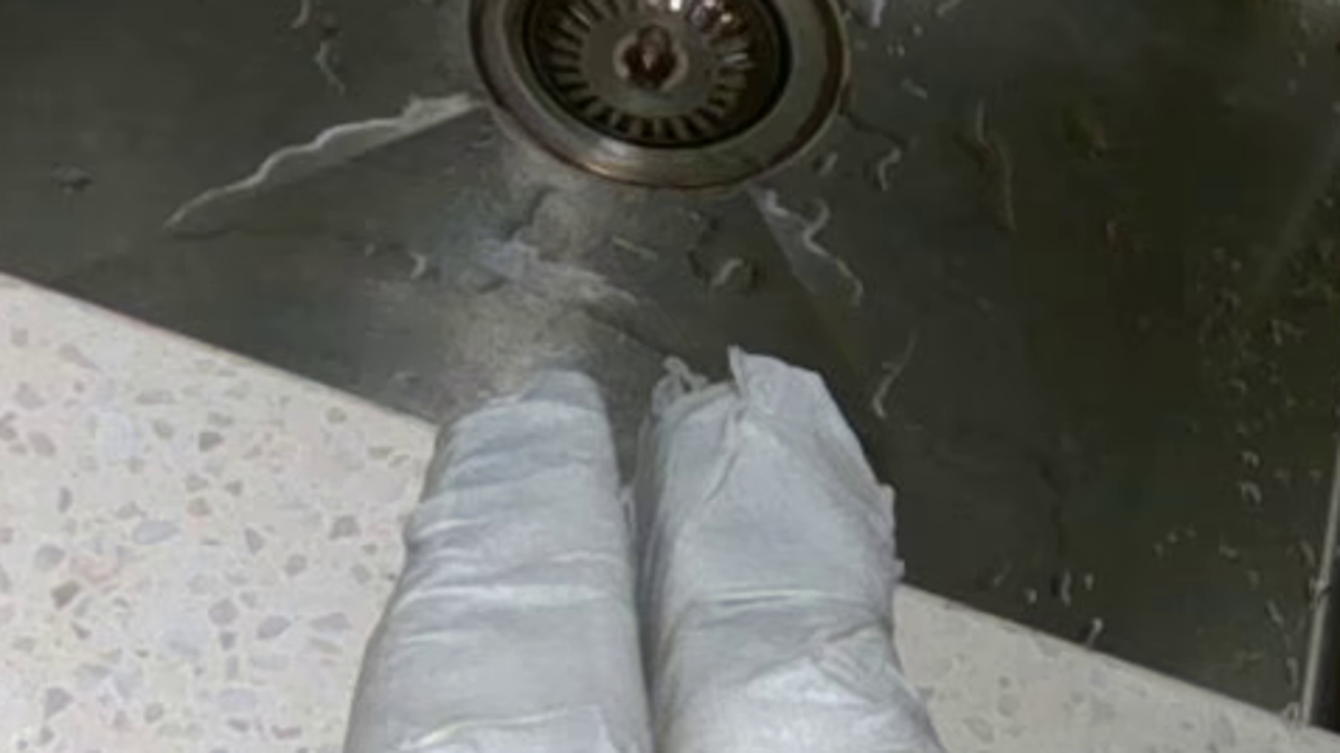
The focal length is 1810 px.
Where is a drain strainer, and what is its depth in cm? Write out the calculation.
Pixel: (650, 21)
Endpoints: (476, 43), (838, 43)
Size in the image = 838 - 476 = 362 px
True size ≈ 11.7 cm
Distance = focal length × true size / size in the image = 1810 × 11.7 / 362 = 58.5 cm
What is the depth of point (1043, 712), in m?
0.243
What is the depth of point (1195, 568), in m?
0.495
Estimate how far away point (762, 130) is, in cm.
56.0
